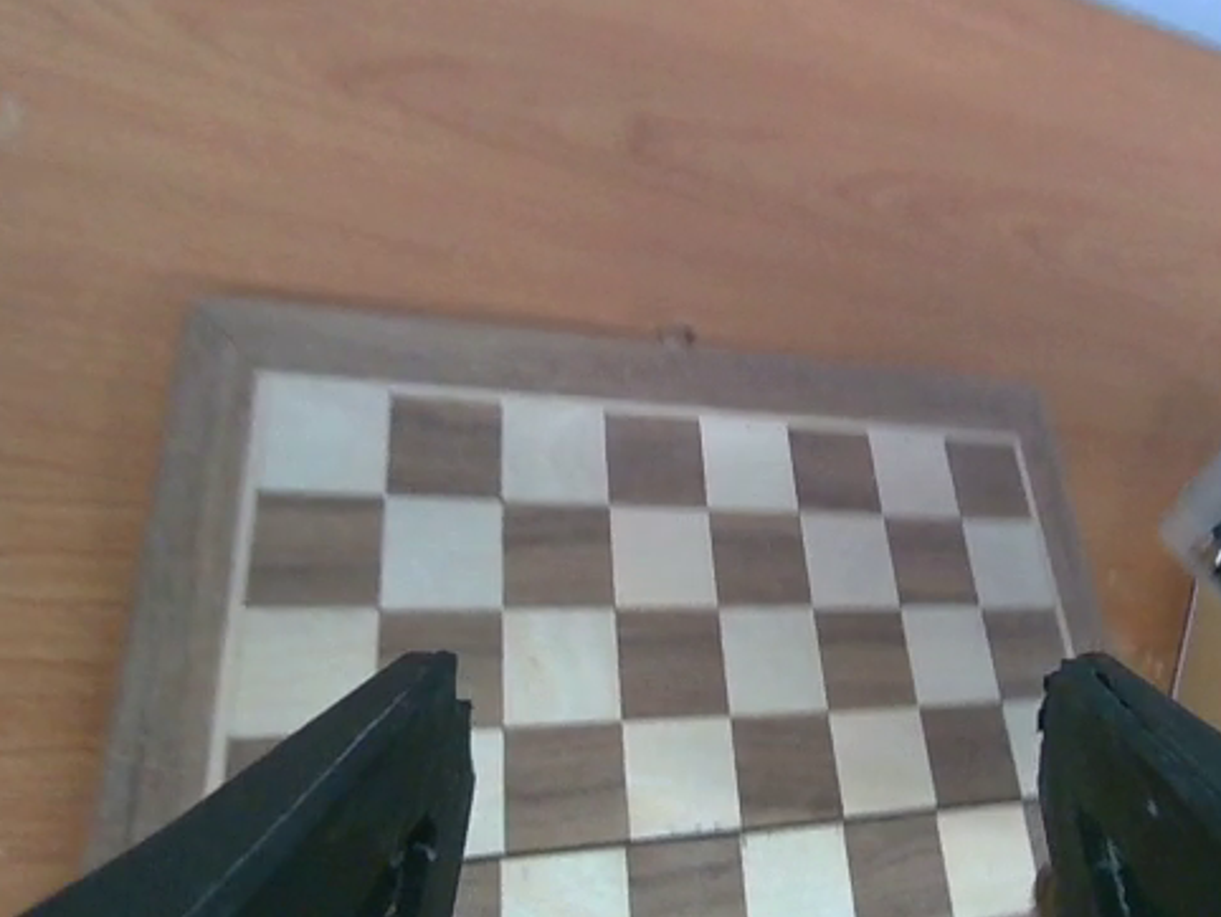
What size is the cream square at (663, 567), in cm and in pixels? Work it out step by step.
Real span ≈ 2.8 cm
Edge pixels: (663, 507), (663, 606)
Apparent span = 606 − 507 = 99 px
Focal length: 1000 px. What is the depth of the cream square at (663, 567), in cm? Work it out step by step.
Distance = focal length × real span / apparent span = 1000 × 2.8 / 99 = 28.3 cm
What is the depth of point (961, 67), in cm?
49.7
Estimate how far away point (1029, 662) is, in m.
0.32
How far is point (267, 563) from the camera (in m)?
0.24
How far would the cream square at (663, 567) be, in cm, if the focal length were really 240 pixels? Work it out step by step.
Distance = focal length × real span / apparent span = 240 × 2.8 / 99 = 6.8 cm
